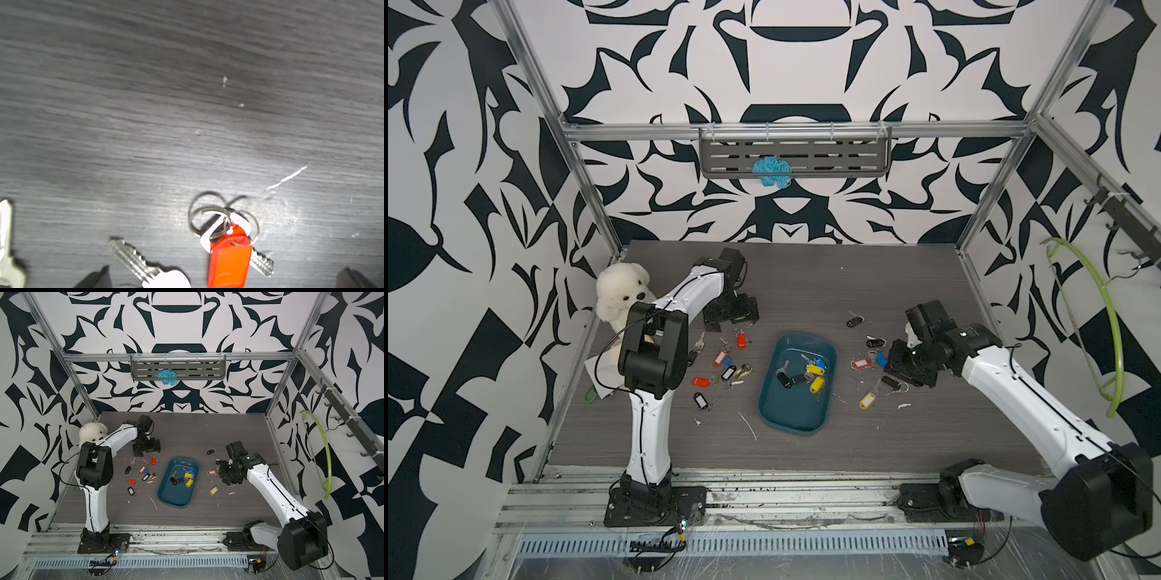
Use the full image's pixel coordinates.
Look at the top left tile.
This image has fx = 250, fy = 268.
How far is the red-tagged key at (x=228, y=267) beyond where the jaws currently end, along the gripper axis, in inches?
Roughly 1.1 in
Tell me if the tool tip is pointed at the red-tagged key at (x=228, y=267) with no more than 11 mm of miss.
No
